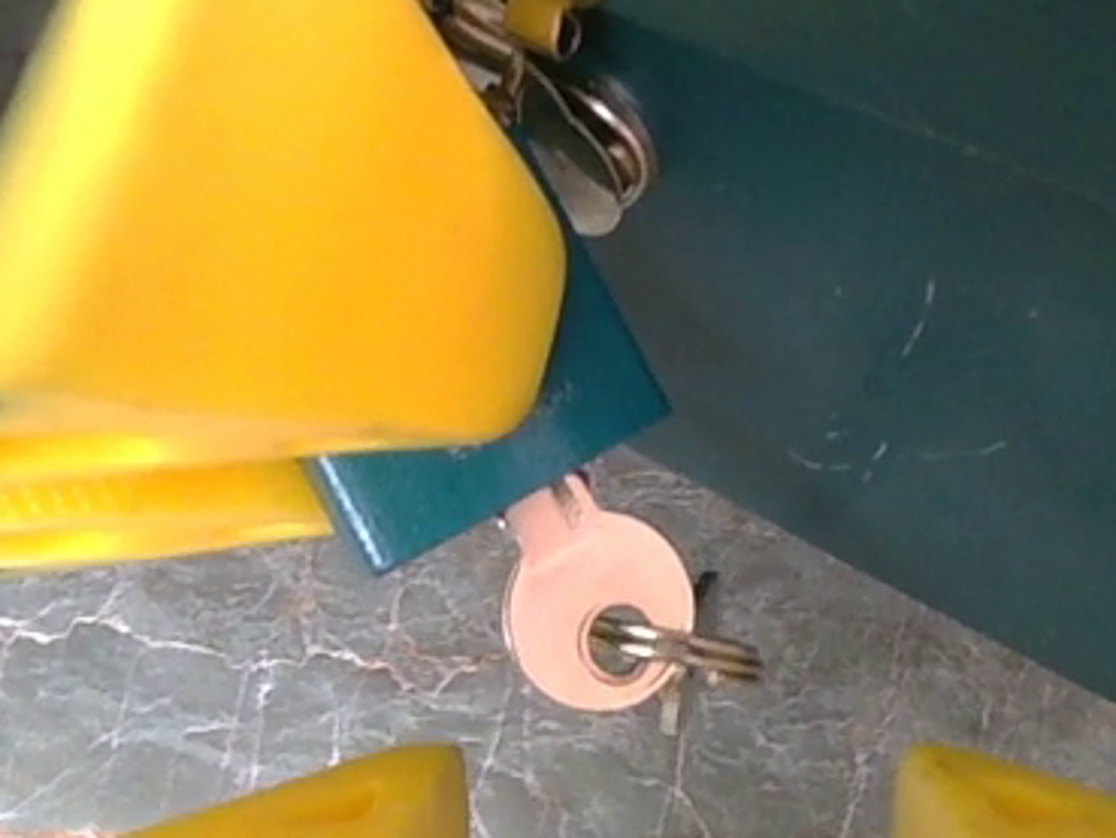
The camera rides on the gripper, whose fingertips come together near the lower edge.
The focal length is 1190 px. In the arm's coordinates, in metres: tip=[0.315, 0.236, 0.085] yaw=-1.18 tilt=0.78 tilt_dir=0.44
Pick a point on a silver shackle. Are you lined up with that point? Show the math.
Silver shackle: pixel (585, 149)
Going straight down, the gripper lands at: (714, 782)
Offset right in the image: about -0.007 m
Offset up in the image: about 0.048 m
Image right, in the arm's axes = (cos(yaw), sin(yaw)) = (cos(-1.18), sin(-1.18)) = (0.381, -0.925)
Image up, in the arm's axes = (-sin(yaw), cos(yaw)) = (0.925, 0.381)
Move = offset right * image right + offset up * image up = -0.007 * (0.381, -0.925) + 0.048 * (0.925, 0.381) = (0.042, 0.025) m
Target = tip + move = (0.315, 0.236) + (0.042, 0.025) = (0.357, 0.261) m
Length of the move = sqrt(0.042^2 + 0.025^2) = 0.049 m
Lined up (within 0.02 m)? 0.049 >= 0.02, so no
